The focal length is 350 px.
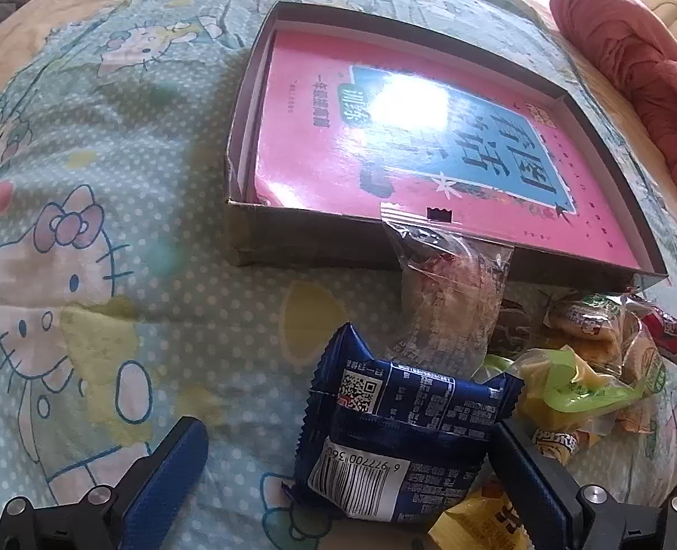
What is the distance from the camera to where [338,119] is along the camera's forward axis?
7.49 inches

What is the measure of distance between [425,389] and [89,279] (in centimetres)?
12.9

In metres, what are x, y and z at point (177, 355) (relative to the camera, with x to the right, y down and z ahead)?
(-0.058, 0.027, 0.113)

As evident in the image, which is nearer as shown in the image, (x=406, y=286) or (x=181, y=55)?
(x=406, y=286)

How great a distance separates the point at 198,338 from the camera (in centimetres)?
11.8

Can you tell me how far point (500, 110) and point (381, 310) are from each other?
230 mm

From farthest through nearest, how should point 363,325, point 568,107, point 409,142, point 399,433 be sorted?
1. point 568,107
2. point 409,142
3. point 363,325
4. point 399,433

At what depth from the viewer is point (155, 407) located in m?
0.102

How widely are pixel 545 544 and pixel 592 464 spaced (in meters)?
0.124

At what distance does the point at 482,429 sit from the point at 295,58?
0.249 metres

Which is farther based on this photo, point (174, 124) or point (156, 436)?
point (174, 124)

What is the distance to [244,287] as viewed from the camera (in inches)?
5.17

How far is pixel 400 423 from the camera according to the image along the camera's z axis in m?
0.091

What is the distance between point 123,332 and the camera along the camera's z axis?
109 mm

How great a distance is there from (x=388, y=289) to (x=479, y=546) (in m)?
0.108

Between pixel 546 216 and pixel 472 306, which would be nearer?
pixel 472 306

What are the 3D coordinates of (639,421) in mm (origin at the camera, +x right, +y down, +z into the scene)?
(185, 82, 138)

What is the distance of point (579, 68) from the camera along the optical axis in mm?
462

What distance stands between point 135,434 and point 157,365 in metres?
0.026

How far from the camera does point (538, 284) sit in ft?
0.575

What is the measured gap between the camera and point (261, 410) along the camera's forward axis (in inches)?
4.43

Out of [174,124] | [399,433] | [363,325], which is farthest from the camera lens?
[174,124]

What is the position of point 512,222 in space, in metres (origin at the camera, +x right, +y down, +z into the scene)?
(0.102, -0.034, 0.187)
